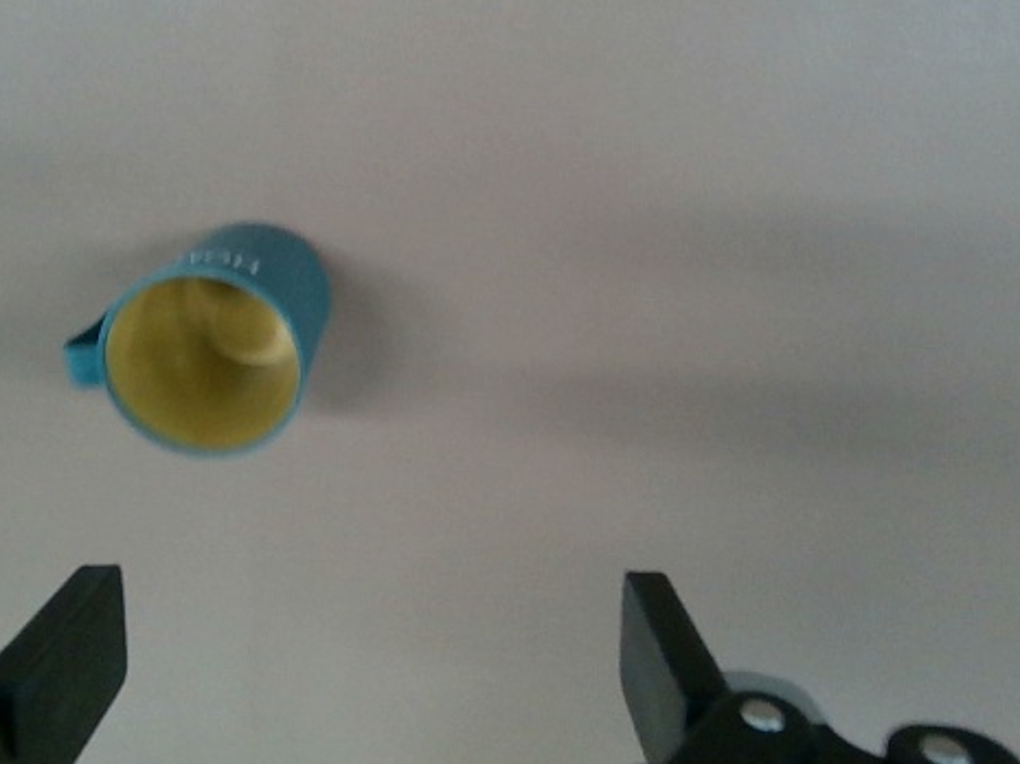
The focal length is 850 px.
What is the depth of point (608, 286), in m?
0.424
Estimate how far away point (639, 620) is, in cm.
13.3
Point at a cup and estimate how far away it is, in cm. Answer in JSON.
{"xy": [200, 354], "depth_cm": 41.4}
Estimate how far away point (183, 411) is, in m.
0.371
